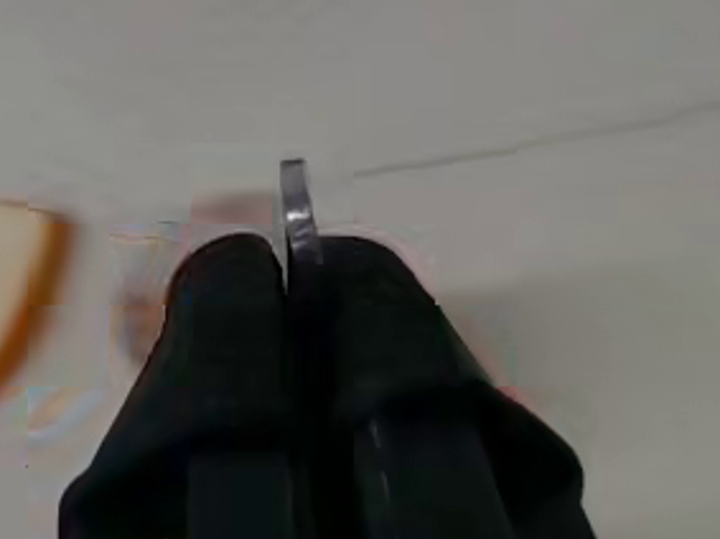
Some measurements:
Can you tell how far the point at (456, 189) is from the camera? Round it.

34 cm.

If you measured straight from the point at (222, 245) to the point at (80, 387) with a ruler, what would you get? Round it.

28 cm.

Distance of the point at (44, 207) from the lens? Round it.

44 cm.

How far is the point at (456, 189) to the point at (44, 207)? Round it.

20 cm.

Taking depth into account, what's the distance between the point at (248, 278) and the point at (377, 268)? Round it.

1 cm.

